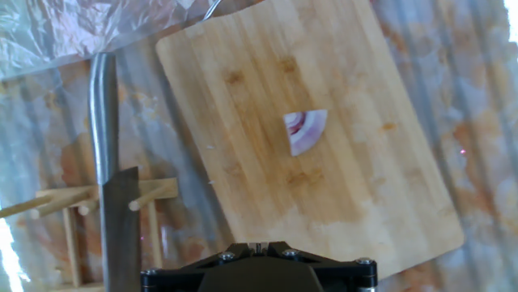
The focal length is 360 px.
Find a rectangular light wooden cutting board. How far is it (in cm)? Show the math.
Location: (350, 199)
Endpoints: (213, 183), (409, 102)
Apparent span = sqrt((409 - 213)^2 + (183 - 102)^2) = 212 px
Real span: about 23.4 cm
Depth = focal length * real span / apparent span = 360 * 23.4 / 212 = 39.7 cm
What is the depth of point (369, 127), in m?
0.402
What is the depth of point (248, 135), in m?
0.405
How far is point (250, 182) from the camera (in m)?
0.407
